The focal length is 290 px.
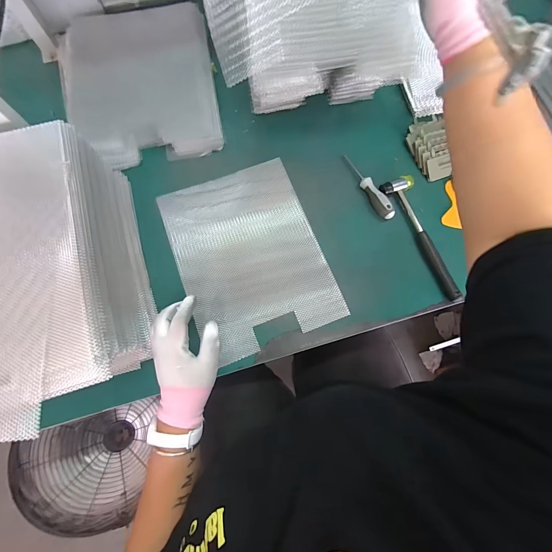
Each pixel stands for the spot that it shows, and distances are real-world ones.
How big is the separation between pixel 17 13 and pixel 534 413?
94.6 cm

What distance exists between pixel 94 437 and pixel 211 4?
100.0 centimetres

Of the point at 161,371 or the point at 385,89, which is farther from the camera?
the point at 385,89

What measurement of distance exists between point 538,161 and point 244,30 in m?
0.348

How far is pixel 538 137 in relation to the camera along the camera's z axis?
28.3 centimetres

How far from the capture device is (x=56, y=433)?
0.781m

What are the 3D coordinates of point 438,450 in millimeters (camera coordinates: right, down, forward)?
(121, 130, 217)

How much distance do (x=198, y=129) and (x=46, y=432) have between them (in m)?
0.855

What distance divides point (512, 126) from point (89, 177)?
1.718 ft

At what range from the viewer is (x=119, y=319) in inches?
15.55

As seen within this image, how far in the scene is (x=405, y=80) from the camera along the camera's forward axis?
22.85 inches

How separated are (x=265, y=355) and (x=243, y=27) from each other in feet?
1.467

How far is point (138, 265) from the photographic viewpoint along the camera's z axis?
490mm

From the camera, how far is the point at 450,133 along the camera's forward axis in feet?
1.079

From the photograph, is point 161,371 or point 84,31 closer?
point 161,371

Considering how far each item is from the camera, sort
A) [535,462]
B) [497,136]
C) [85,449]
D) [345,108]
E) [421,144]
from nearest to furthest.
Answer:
[535,462], [497,136], [421,144], [345,108], [85,449]

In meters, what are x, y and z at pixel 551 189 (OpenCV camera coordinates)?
(0.265, -0.083, 0.280)

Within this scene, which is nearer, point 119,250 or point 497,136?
point 497,136

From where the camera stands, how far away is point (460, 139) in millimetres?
324

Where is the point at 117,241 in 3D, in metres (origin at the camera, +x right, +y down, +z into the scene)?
(-0.245, -0.054, 0.453)

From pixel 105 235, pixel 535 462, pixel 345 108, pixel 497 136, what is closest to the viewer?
pixel 535 462

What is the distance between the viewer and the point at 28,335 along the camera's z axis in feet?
1.544

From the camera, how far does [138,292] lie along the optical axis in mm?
465
